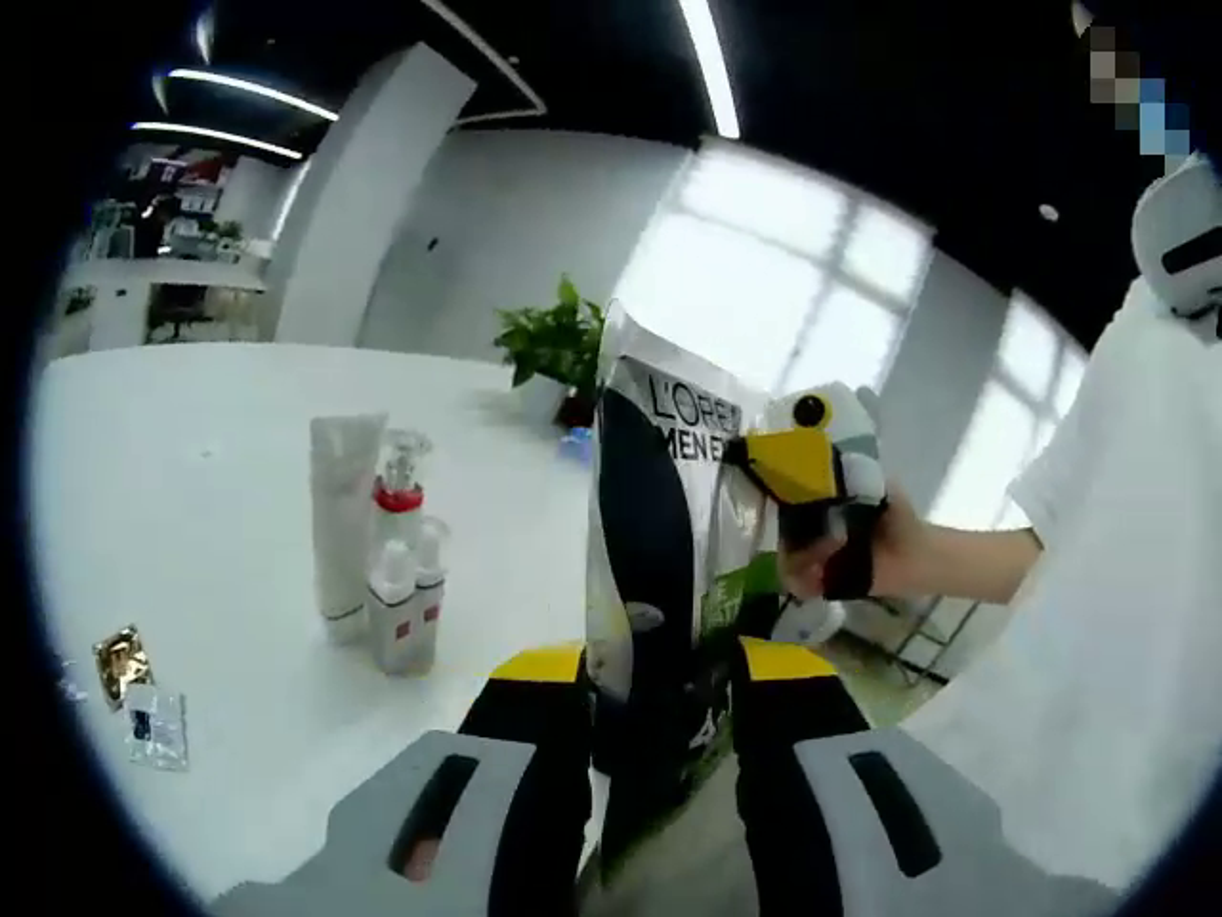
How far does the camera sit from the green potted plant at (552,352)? That's 908 millimetres.
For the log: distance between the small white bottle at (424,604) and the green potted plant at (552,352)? ~764 millimetres
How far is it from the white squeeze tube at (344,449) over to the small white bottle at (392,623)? ~119 millimetres
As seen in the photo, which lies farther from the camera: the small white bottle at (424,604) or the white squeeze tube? The small white bottle, it's more distant.
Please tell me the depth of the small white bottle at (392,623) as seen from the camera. The small white bottle at (392,623) sits about 217 millimetres away.
